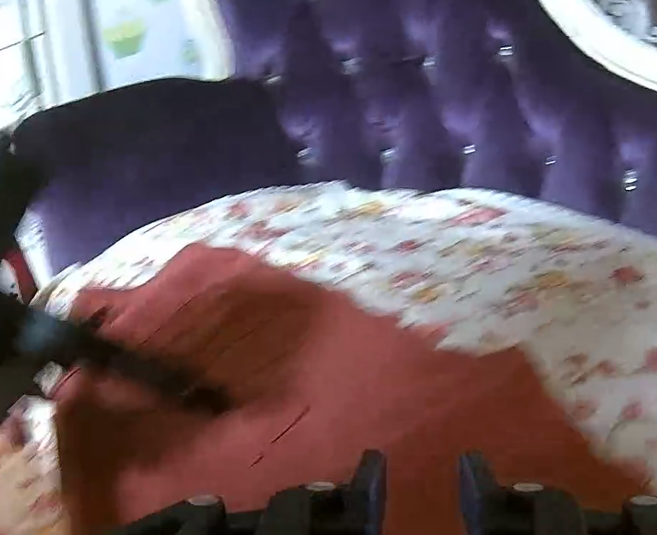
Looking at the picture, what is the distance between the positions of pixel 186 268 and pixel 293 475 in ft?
0.78

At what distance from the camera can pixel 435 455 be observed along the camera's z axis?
227mm

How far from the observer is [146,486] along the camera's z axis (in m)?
0.25

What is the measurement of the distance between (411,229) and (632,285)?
22.6 centimetres

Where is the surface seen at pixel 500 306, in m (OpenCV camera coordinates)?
(0.121, 0.027, 0.367)

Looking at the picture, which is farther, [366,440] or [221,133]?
[221,133]

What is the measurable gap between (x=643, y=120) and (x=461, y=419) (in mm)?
377

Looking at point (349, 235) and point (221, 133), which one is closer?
point (349, 235)

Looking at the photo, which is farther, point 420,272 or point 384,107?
point 384,107

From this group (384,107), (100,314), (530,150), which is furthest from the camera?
(384,107)

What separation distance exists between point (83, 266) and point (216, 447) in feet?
1.38

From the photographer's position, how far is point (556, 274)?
15.56 inches

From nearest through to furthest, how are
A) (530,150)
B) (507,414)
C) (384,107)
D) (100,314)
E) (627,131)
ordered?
(507,414)
(100,314)
(627,131)
(530,150)
(384,107)

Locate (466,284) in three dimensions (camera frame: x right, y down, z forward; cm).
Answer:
(10.5, 1.2, 40.2)

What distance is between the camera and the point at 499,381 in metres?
0.26

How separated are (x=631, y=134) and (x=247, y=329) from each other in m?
0.40

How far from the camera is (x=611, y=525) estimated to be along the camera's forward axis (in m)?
0.07

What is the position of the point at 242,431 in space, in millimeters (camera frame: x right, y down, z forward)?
(-47, 85, 273)

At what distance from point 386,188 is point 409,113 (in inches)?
4.04

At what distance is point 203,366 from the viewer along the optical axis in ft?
1.10

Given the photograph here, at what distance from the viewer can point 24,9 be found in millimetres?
910

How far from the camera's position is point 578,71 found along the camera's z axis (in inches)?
19.41

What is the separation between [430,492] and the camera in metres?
0.21
